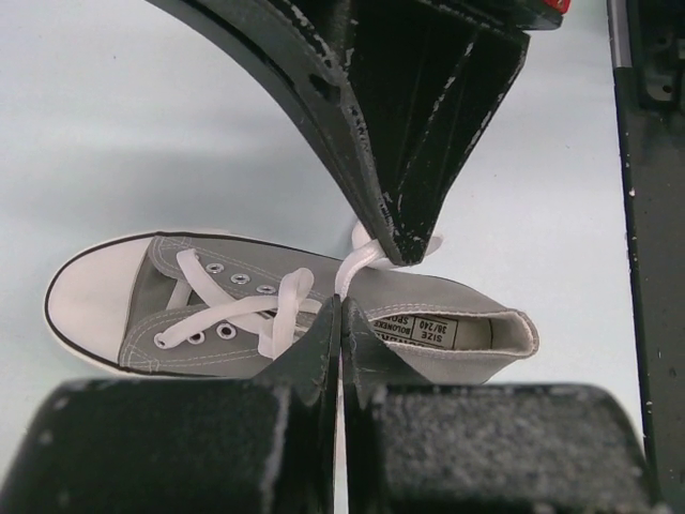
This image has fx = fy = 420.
[INFO] forward distance from the fingertips along the tool axis to the shoe near column 148, row 304: 1.5 inches
[INFO] the white toe cap left/right of gripper: left
[INFO] the shoe near column 148, row 304 horizontal offset from tool tip: 4.0 inches left
[INFO] forward distance from the fingertips along the tool axis to the white toe cap: 1.7 inches
